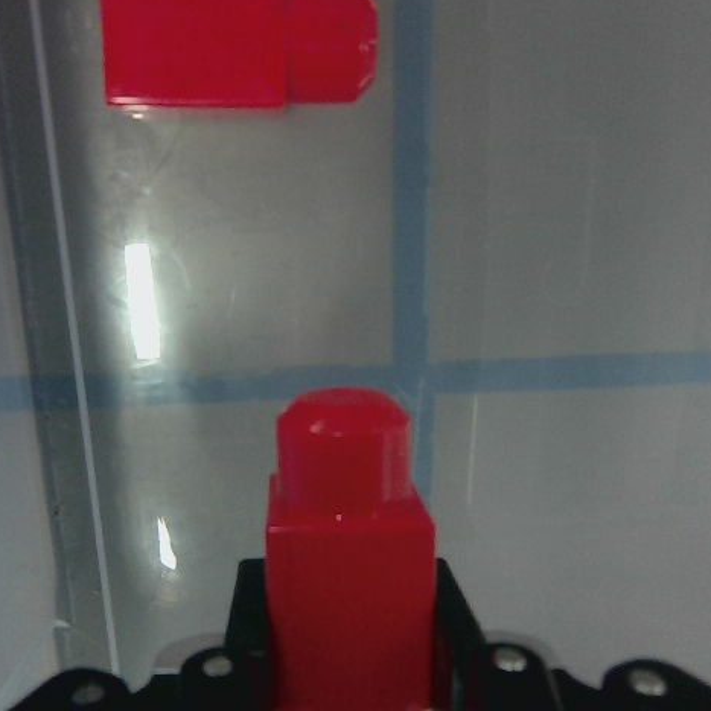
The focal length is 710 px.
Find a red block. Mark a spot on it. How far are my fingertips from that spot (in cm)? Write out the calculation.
Where the fingertips would meet: at (342, 601), depth ≈ 16.0 cm
Red block: at (349, 524), depth ≈ 12.9 cm
Ahead = object depth - fingertip depth = 12.9 - 16.0 = -3.1 cm
Right of the fingertips ≈ -0.1 cm
Down from the fingertips ≈ -2.5 cm
Total distance = sqrt(ahead^2 + right^2 + down^2) = sqrt((-3.1)^2 + (-0.1)^2 + (-2.5)^2) = 4.0 cm
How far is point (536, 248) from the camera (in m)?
0.19
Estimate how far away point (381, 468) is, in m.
0.13
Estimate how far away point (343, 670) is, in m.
0.12
